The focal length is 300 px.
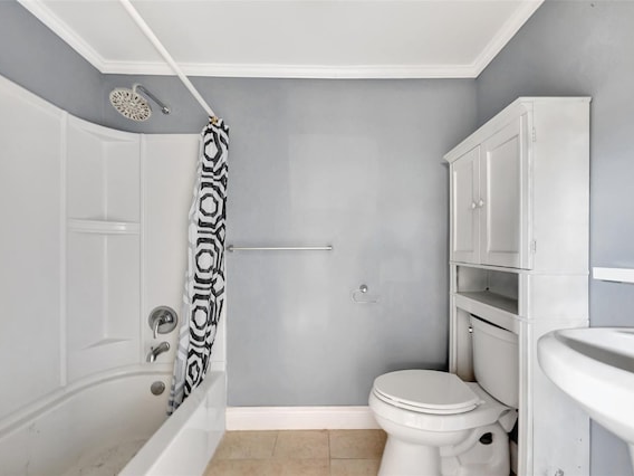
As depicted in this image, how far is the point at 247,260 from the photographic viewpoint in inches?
74.5

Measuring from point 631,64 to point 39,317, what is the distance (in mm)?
2510

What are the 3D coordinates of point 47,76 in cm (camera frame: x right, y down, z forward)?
(-131, -79, 153)

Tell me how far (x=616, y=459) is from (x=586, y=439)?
88mm

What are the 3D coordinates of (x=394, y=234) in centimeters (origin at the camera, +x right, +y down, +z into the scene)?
(50, -2, 186)

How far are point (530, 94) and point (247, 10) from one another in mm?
1382

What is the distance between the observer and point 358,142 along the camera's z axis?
1.87 meters

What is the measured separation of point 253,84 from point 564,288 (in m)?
1.93

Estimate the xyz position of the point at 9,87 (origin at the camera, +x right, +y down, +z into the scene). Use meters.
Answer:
(-1.26, -0.62, 1.30)

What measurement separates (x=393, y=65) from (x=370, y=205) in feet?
2.83

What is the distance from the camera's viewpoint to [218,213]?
5.54ft

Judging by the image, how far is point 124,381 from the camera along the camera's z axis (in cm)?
177

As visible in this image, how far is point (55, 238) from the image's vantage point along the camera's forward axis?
5.00 feet

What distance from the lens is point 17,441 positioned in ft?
4.23

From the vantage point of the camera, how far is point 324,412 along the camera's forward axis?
186 centimetres

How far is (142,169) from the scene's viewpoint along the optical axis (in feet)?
6.28

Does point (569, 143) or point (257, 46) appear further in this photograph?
point (257, 46)

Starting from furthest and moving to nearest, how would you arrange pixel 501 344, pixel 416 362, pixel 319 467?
pixel 416 362
pixel 319 467
pixel 501 344

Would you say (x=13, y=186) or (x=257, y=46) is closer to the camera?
(x=13, y=186)

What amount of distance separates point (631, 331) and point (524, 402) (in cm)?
52

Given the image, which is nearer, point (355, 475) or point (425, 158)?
point (355, 475)

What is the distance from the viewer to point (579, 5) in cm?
107

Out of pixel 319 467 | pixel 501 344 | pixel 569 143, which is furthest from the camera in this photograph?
pixel 319 467
